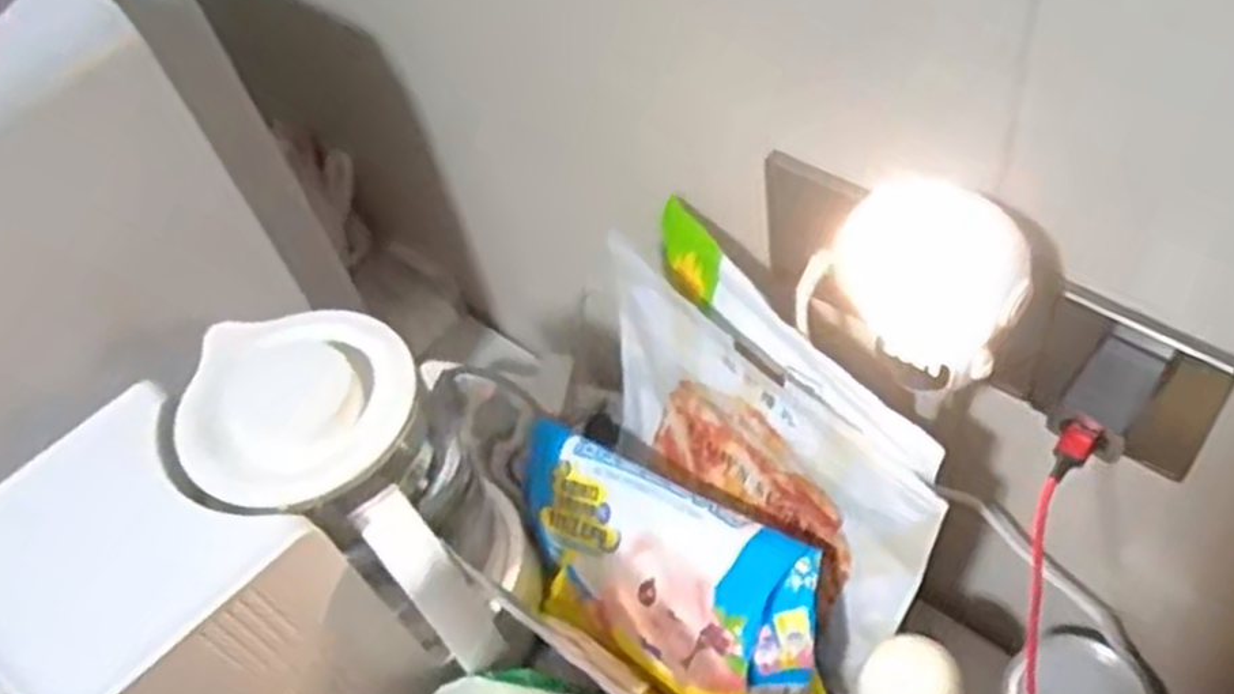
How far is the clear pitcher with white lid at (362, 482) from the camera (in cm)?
66.5
